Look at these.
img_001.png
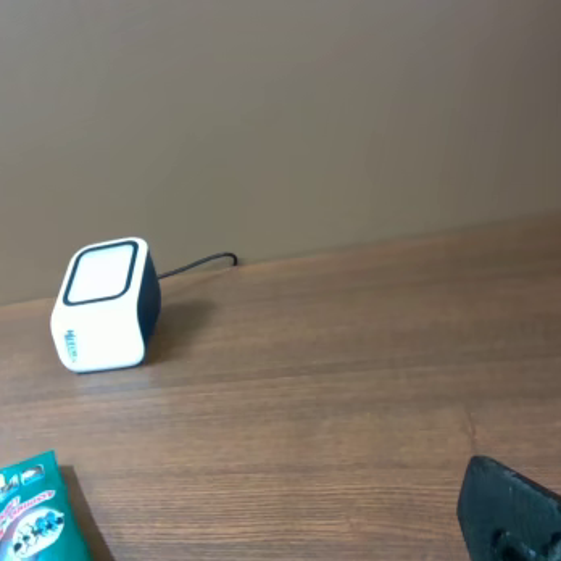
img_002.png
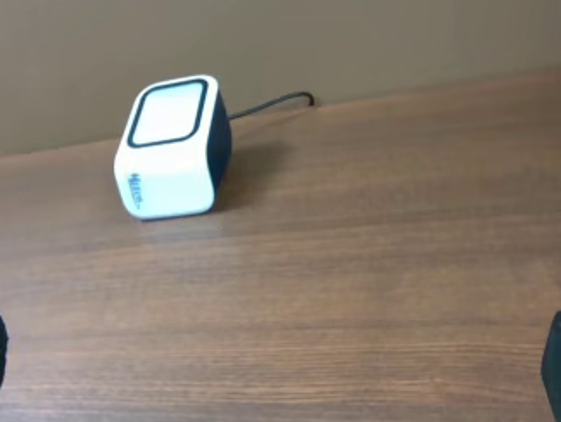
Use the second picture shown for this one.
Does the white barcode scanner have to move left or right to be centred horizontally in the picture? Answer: Right
